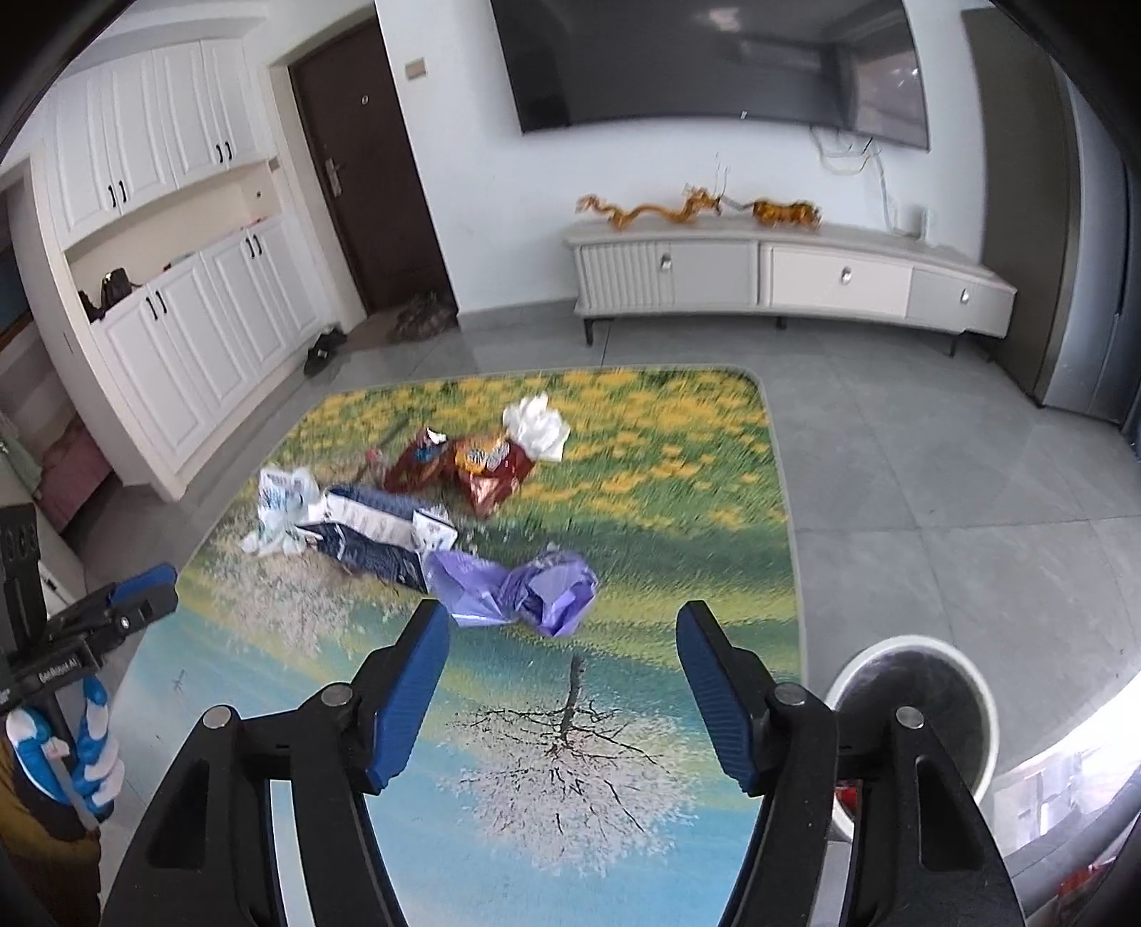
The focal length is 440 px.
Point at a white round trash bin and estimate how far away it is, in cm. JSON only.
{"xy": [917, 671], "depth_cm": 36.2}
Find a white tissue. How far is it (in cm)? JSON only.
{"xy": [533, 426], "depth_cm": 37.8}
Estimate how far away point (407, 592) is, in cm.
29.8
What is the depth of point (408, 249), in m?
2.195
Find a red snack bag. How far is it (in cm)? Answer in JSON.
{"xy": [493, 465], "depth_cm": 34.4}
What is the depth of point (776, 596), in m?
0.239
